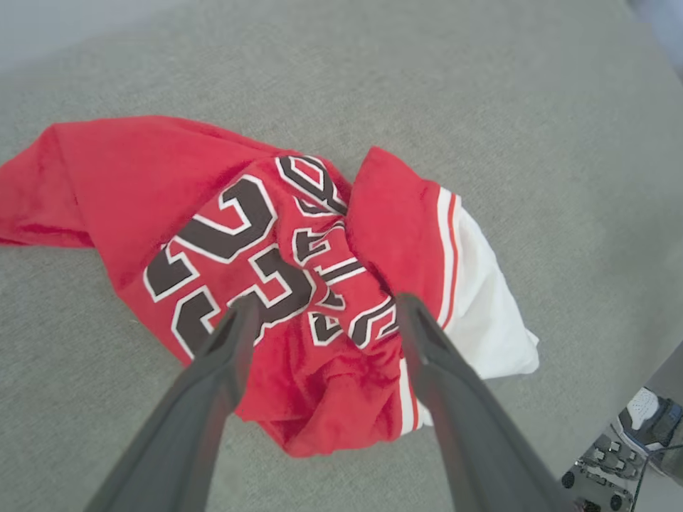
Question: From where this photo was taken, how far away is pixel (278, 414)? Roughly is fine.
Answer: 201 mm

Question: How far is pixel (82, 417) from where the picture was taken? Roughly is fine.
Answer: 188 mm

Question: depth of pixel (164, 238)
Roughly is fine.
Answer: 191 mm

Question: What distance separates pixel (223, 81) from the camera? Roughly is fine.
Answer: 250 mm

